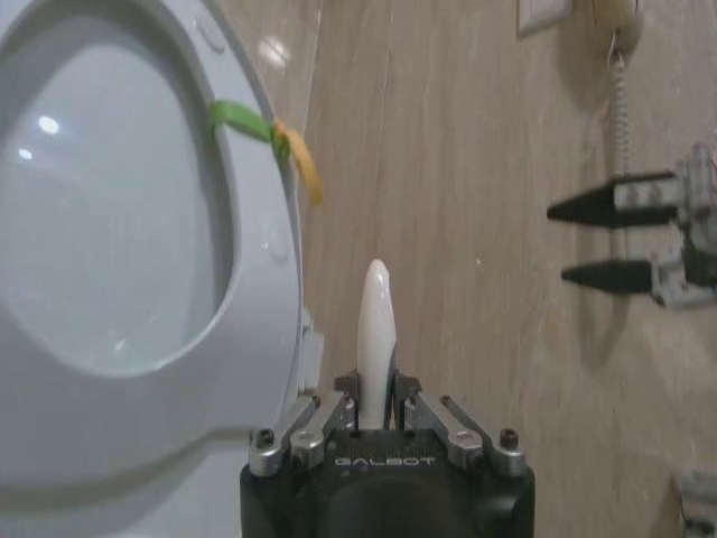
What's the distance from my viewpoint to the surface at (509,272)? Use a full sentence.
Along the camera's viewing axis, the surface at (509,272) is 62.9 cm out.
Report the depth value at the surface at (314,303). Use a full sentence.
Measured from the camera, the surface at (314,303) is 88.4 cm away.
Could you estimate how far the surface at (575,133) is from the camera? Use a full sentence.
From the viewpoint of this photo, the surface at (575,133) is 60.3 cm away.
